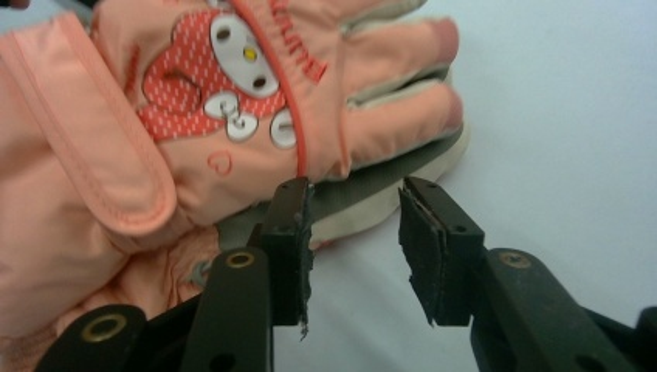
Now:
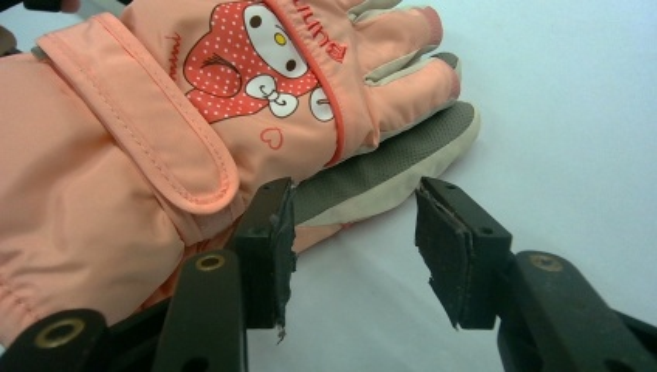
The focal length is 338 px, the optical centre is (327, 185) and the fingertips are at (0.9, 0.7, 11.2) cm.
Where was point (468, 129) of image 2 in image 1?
[457, 143]
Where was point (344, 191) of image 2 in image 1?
[321, 210]
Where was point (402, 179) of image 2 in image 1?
[385, 195]
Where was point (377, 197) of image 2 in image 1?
[362, 213]
